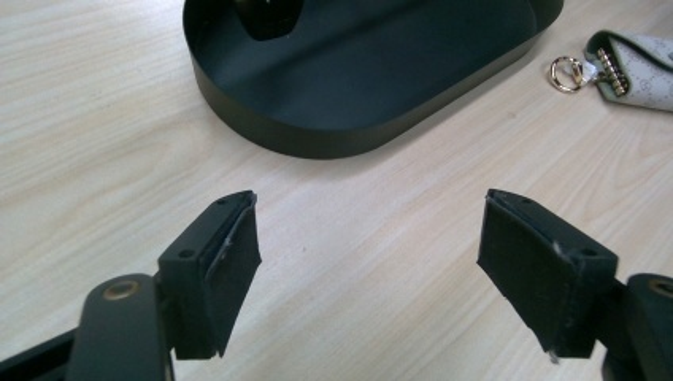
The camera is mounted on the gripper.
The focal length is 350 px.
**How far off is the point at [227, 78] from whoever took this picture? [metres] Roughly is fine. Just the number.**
0.21

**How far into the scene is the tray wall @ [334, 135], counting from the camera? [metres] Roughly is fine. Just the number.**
0.17

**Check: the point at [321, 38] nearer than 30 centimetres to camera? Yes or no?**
Yes.

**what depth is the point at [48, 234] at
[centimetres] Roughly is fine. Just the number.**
16

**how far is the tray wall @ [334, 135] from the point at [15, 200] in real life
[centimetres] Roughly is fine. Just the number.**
15

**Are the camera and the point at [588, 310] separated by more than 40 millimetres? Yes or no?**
Yes.

